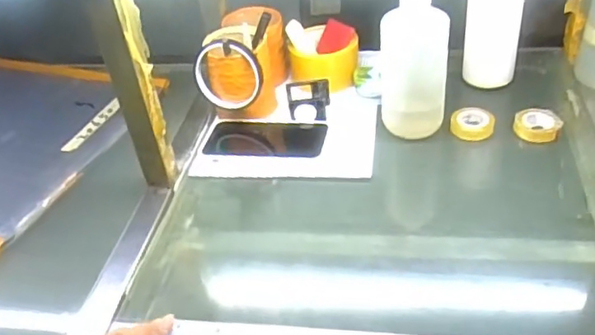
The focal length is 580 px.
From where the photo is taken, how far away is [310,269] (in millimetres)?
554

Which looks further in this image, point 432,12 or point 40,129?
point 40,129

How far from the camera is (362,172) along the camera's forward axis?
0.645 metres

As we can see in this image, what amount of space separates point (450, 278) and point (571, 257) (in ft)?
0.367

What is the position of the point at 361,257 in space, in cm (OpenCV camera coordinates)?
(6.1, 8.7, 56.1)

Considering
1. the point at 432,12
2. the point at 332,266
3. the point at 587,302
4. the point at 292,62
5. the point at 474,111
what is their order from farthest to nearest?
the point at 292,62
the point at 474,111
the point at 432,12
the point at 332,266
the point at 587,302

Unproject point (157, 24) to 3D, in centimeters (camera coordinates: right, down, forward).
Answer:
(-19.2, -19.7, 80.2)

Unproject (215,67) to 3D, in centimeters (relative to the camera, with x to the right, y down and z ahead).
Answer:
(-10.0, -12.2, 71.1)

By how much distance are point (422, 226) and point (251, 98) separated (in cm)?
26.2

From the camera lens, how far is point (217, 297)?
53.7 centimetres

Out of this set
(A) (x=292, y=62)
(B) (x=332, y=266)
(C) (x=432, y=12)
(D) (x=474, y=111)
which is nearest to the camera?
(B) (x=332, y=266)

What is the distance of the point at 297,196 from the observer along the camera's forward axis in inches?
24.96

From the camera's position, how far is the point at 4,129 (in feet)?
2.638

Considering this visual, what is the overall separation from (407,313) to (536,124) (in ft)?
0.981

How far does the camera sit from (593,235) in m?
0.548

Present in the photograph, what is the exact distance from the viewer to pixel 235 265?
56.7 cm

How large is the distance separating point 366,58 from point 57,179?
42.6 cm

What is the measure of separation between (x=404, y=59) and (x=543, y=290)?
0.281 metres

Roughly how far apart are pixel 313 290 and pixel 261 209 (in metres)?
0.126

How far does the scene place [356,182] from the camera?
64.1 centimetres

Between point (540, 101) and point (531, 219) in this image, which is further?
point (540, 101)

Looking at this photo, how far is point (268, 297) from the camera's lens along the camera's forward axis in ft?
1.743
